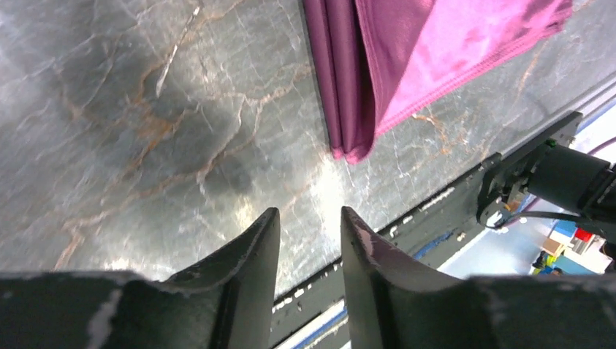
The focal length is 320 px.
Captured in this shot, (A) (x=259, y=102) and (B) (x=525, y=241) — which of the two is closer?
(A) (x=259, y=102)

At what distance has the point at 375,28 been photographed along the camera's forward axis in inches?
5.42

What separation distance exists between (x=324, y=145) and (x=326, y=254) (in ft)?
0.281

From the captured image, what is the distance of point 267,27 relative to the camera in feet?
0.402

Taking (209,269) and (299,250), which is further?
(299,250)

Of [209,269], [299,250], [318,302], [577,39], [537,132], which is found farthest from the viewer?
[537,132]

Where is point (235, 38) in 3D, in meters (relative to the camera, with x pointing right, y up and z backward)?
(-0.027, 0.051, -0.117)

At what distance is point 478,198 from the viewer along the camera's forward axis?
1.083ft

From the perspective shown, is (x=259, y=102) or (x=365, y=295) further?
(x=259, y=102)

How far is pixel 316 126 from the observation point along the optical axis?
6.29 inches

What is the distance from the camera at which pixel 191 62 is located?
11.3cm

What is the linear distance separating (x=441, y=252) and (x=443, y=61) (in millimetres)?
219

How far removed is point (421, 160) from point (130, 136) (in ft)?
0.626

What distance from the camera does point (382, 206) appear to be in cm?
23.0

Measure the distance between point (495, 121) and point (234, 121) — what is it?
0.801 ft

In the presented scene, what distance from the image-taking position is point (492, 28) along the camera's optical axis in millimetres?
202

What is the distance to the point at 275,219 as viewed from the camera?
0.132m

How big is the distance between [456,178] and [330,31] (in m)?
0.203

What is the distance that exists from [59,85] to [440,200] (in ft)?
0.895

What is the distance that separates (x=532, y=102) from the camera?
302 mm

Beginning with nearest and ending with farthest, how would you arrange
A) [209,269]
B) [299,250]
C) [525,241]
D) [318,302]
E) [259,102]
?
[209,269] → [259,102] → [299,250] → [318,302] → [525,241]

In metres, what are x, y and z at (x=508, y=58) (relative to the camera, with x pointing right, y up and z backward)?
(0.150, 0.086, -0.232)

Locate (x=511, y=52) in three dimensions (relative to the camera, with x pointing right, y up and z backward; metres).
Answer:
(0.149, 0.089, -0.227)
